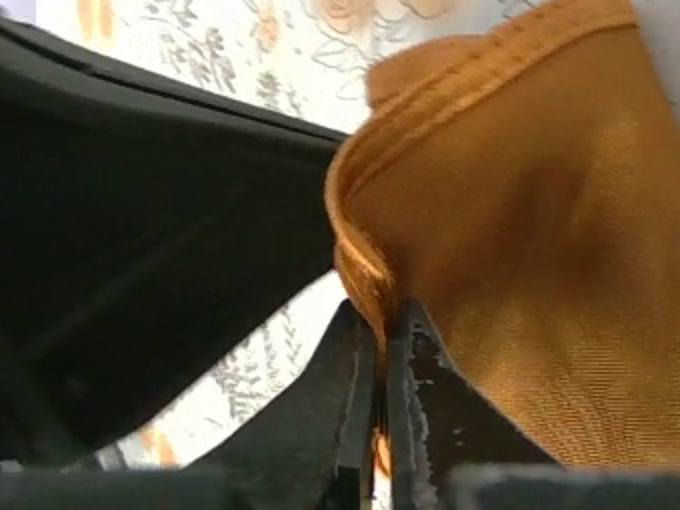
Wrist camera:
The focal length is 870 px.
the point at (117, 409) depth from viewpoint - 15.0 cm
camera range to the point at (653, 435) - 13.9 cm
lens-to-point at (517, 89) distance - 13.7 cm
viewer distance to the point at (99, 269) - 14.5 cm
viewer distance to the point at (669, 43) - 14.2 cm
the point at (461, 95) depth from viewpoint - 13.5 cm
